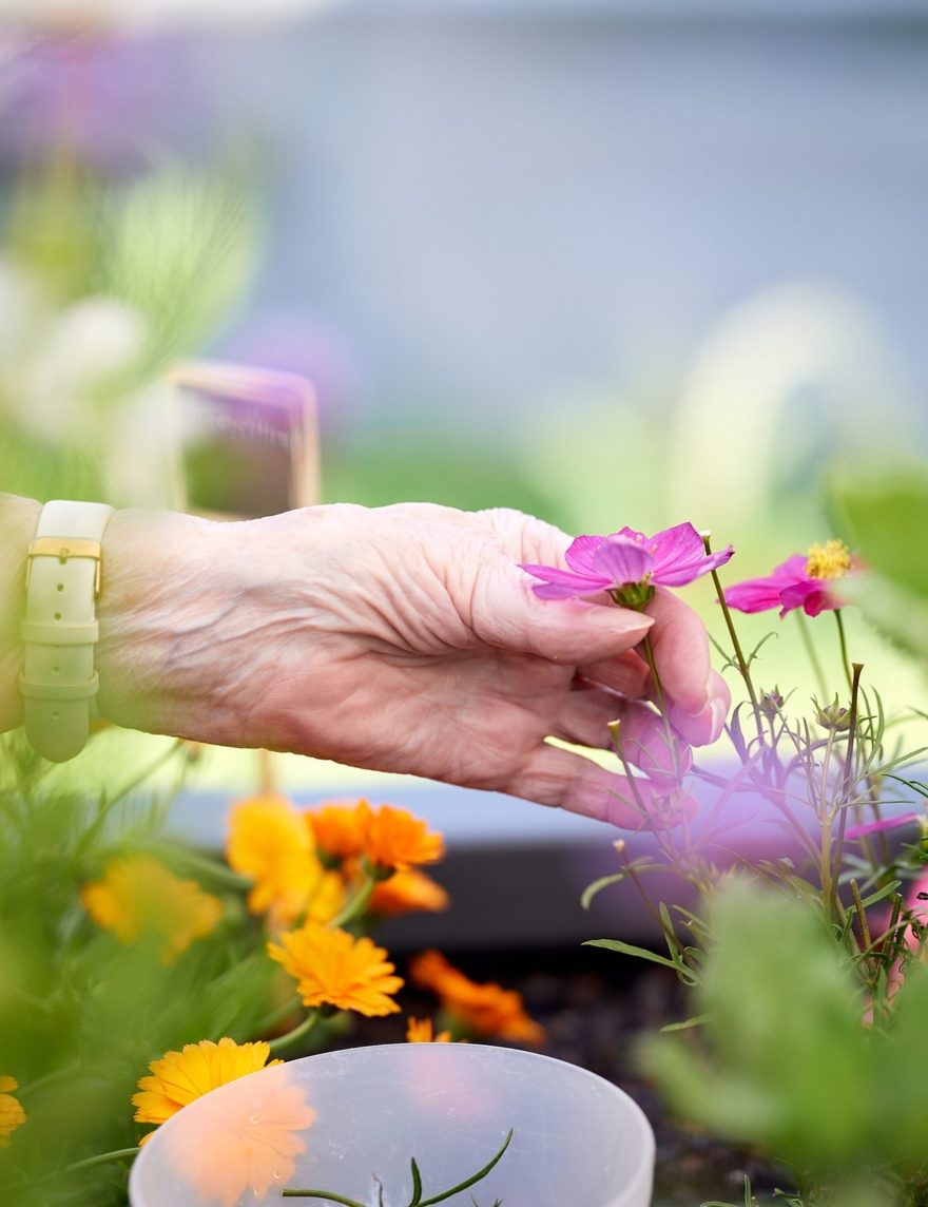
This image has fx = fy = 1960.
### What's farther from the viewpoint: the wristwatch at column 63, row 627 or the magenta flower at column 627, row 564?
wristwatch

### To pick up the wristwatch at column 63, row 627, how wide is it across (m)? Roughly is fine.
0.02

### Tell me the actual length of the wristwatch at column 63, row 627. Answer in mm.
74

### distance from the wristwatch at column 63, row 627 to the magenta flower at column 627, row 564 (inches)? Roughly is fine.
7

